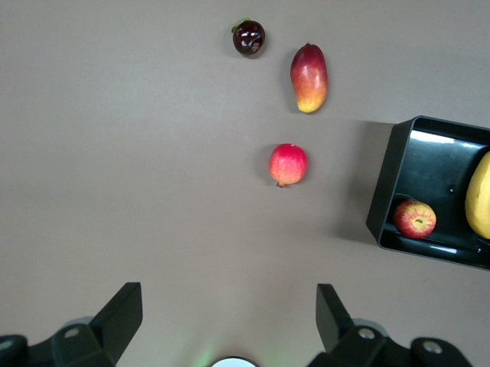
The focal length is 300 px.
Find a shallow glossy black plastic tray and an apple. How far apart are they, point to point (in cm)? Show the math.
Shallow glossy black plastic tray: pixel (432, 156), depth: about 60.3 cm
Apple: pixel (414, 218), depth: about 56.0 cm
Difference across the image: about 13.7 cm
Depth difference = 60.3 - 56.0 = 4.3 cm
Total distance = sqrt(difference across the image^2 + depth difference^2) = sqrt(13.7^2 + 4.3^2) = 14.4 cm
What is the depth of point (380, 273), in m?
0.65
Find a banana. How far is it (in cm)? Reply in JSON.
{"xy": [477, 202], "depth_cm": 57.5}
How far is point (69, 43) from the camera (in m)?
0.62
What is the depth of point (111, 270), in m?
0.70
